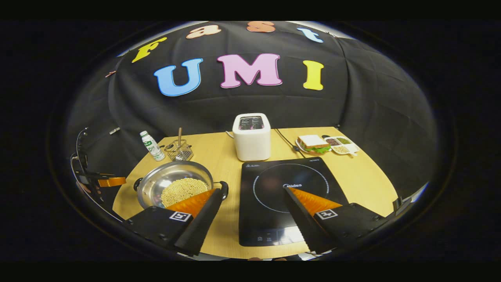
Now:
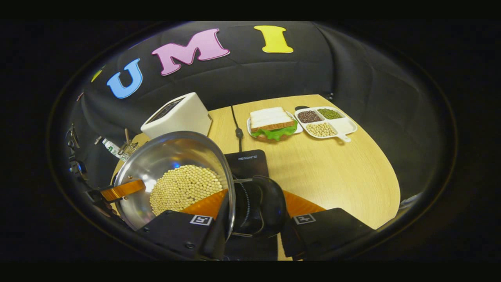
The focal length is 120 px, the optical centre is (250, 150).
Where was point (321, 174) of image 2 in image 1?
[344, 170]
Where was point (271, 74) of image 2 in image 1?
[302, 107]
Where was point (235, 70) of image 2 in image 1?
[279, 100]
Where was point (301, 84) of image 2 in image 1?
[321, 117]
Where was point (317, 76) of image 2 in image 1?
[332, 111]
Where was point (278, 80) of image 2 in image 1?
[306, 113]
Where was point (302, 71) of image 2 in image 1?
[323, 107]
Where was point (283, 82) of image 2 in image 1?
[309, 115]
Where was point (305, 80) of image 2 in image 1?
[323, 114]
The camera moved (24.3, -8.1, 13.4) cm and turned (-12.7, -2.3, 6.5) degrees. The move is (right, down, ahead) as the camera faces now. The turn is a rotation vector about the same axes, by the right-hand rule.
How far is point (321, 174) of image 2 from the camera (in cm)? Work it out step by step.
Same point in image 1: (344, 170)
Lens distortion: too large to triangulate
Depth ~ 19.2 cm
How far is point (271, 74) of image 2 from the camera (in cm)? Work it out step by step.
Same point in image 1: (302, 107)
Lens distortion: too large to triangulate
Depth ~ 48.6 cm
